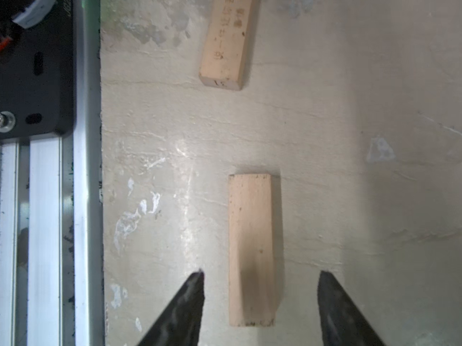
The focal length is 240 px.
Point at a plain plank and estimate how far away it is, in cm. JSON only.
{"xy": [251, 250], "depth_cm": 13.0}
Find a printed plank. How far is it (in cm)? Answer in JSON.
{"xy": [230, 22], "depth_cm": 14.8}
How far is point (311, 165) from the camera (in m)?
0.149
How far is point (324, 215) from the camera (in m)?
0.145
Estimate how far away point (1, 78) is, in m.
0.156
